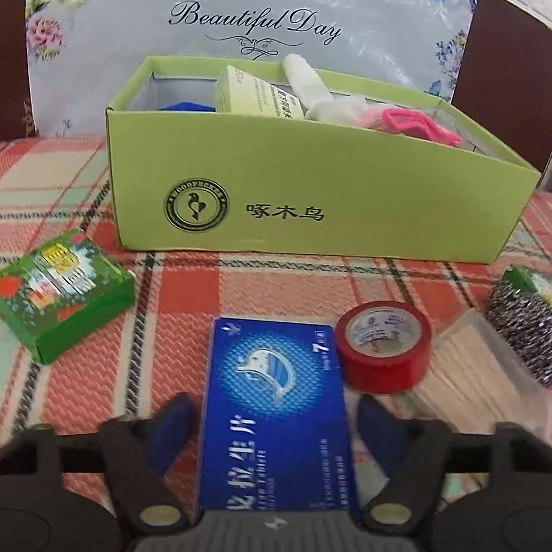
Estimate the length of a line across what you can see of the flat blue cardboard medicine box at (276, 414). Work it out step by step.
Actual size ≈ 5.4 cm
Edges: (203, 413), (346, 416)
Apparent size = √((346 - 203)² + (416 - 413)²) = 143 px
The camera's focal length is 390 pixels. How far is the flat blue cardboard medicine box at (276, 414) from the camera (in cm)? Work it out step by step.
Distance from the camera = focal length · actual size / apparent size = 390 · 5.4 / 143 = 14.7 cm
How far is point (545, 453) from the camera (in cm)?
7.1
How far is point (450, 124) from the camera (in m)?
0.304
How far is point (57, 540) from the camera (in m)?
0.048
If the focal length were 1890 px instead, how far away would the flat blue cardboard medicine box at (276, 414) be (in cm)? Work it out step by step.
Distance from the camera = focal length · actual size / apparent size = 1890 · 5.4 / 143 = 71.4 cm
